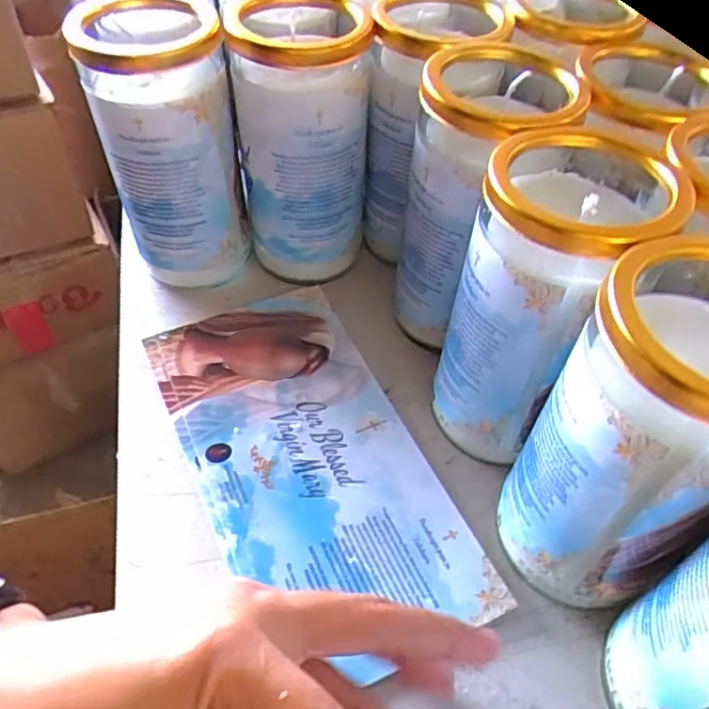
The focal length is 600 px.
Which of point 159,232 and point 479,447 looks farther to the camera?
point 159,232

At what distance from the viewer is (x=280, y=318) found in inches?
13.91

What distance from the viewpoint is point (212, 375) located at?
1.064ft

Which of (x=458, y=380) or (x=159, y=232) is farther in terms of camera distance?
(x=159, y=232)

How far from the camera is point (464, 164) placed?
0.247 m

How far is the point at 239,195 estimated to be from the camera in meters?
0.342

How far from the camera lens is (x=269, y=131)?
291 millimetres

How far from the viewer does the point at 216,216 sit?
1.089 feet

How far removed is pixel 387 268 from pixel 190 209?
5.04 inches

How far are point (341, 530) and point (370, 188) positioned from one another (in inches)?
7.71

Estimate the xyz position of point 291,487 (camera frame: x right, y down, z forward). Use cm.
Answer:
(-3.0, 6.2, 28.3)

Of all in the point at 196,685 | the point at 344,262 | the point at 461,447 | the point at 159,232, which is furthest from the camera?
the point at 344,262

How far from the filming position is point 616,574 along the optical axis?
221 mm

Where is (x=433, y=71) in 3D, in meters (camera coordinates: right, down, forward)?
(0.033, -0.119, 0.253)

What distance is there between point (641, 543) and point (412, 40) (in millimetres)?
238

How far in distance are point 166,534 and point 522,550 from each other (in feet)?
0.505

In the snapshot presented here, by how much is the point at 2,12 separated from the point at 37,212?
0.817ft

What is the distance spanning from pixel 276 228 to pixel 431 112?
12.0cm

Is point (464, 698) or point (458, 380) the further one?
point (458, 380)

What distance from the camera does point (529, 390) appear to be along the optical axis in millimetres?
245

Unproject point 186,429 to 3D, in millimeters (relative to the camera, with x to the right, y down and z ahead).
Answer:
(-83, 37, 300)

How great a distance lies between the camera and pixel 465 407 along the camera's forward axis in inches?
10.74

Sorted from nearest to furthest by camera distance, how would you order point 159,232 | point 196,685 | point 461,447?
point 196,685 → point 461,447 → point 159,232
